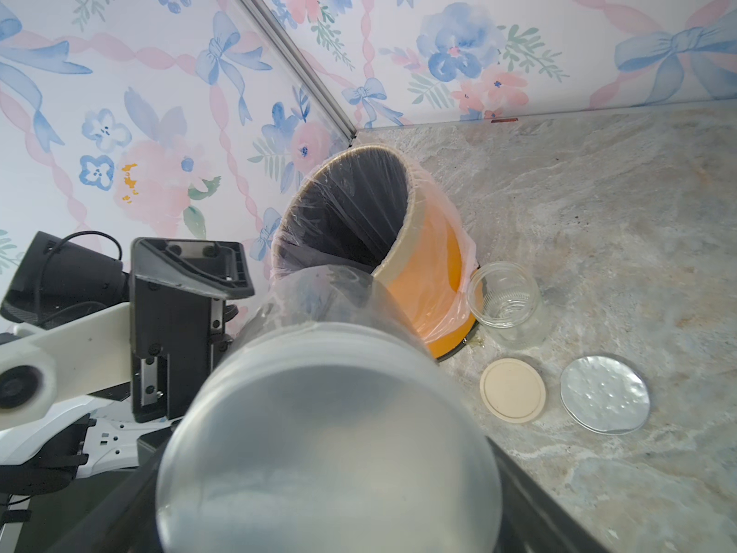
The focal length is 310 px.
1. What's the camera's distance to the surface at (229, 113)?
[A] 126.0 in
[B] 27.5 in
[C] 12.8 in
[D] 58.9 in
[B] 27.5 in
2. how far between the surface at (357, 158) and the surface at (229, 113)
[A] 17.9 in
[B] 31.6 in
[A] 17.9 in
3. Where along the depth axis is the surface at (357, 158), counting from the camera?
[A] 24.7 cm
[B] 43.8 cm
[B] 43.8 cm
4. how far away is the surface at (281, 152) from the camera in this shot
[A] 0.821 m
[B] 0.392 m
[A] 0.821 m
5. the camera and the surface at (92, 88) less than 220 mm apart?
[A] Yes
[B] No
[B] No
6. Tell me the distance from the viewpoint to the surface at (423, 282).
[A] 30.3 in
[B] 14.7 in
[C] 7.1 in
[B] 14.7 in
